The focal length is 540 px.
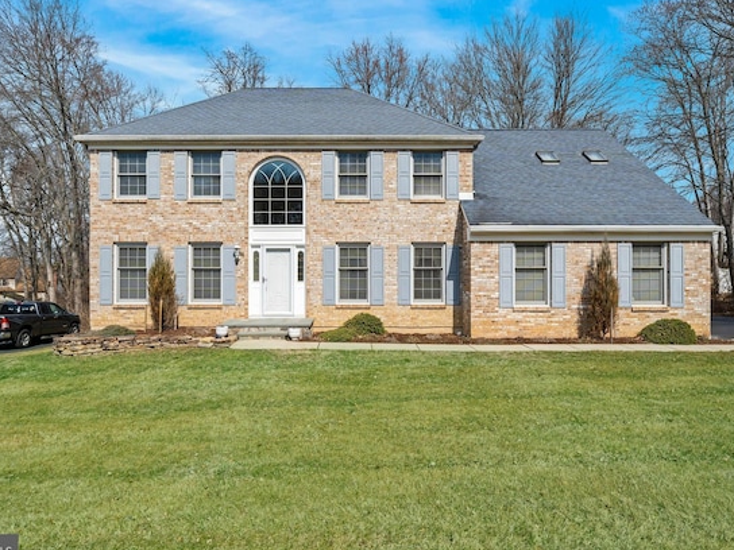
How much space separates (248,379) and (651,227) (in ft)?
38.7

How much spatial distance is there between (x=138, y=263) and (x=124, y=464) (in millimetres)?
12227

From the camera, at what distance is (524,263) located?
15.5 m

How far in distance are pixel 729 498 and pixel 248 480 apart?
13.7 feet

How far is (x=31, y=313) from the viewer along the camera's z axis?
1838 cm

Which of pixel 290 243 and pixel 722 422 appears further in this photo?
pixel 290 243

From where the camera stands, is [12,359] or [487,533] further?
[12,359]

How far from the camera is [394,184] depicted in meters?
16.6

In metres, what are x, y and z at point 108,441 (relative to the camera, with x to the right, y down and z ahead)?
(-3.04, 1.96, 6.30)

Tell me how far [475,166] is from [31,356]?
1427 cm

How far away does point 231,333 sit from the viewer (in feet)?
48.9

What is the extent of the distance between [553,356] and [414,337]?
172 inches

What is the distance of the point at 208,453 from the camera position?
19.0 feet

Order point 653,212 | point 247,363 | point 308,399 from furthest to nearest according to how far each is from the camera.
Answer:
point 653,212
point 247,363
point 308,399

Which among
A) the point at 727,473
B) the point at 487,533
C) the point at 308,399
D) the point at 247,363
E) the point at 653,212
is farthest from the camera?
the point at 653,212

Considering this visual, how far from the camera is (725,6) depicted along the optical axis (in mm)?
21925

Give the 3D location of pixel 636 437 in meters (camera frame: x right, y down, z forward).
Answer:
(3.13, 1.89, 6.36)

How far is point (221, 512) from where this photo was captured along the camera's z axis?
169 inches

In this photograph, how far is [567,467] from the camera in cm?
537

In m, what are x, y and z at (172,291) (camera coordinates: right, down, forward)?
(-5.81, 0.50, 16.01)

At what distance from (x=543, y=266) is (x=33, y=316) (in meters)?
16.7

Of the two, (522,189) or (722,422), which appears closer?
(722,422)

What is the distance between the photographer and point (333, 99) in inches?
760
